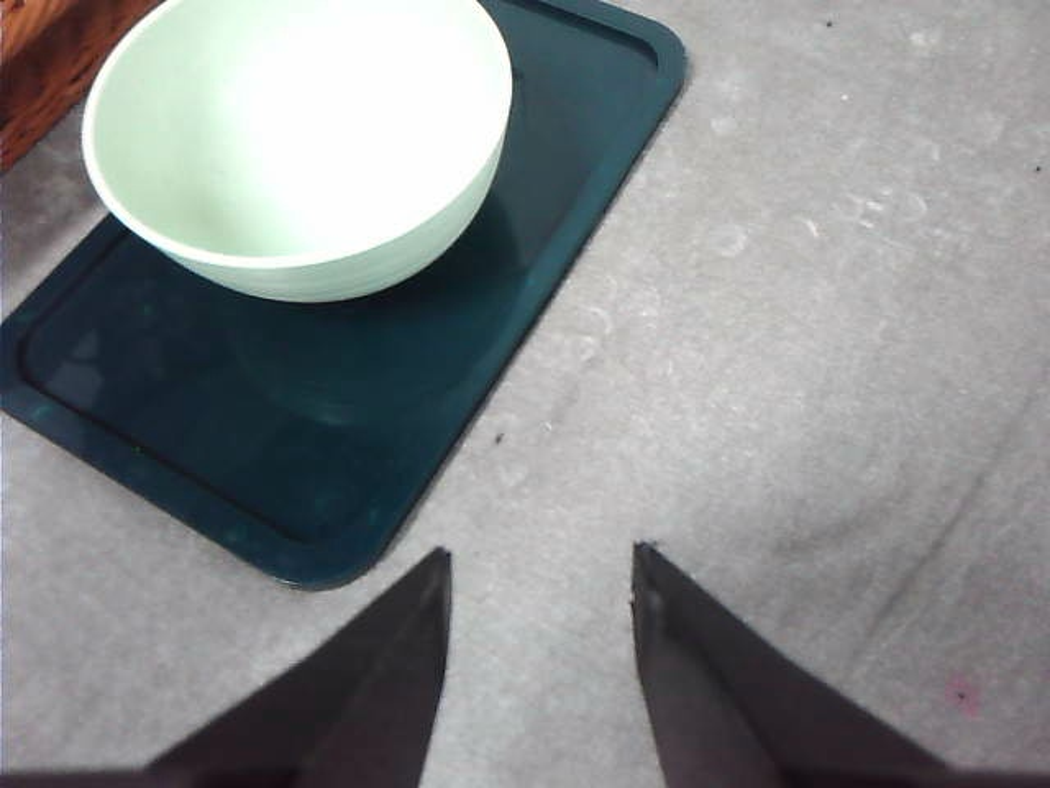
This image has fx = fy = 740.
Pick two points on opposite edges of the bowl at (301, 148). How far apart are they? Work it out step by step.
True span ≈ 12.5 cm
Edges: (84, 151), (501, 151)
Span in the image = 501 - 84 = 417 px
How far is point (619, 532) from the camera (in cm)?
23.7
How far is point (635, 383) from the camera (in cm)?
25.9
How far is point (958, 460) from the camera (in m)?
0.246
